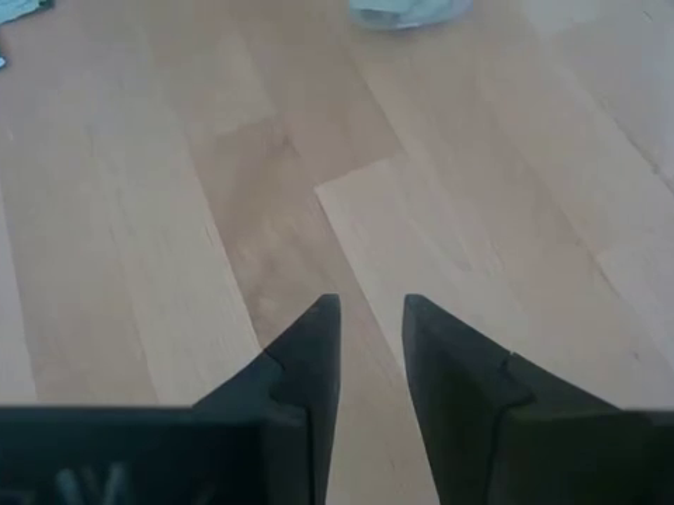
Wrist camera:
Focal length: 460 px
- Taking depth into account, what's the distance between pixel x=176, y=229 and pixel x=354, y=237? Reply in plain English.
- About 3.2 inches.
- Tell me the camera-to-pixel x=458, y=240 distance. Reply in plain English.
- Roughly 7.7 inches from the viewpoint.
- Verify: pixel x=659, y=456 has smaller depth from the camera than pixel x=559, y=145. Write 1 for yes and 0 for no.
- 1
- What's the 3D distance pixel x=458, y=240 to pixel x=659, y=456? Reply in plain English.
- It comes to 6.4 inches.
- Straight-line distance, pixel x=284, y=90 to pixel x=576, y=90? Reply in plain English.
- ~5.6 inches
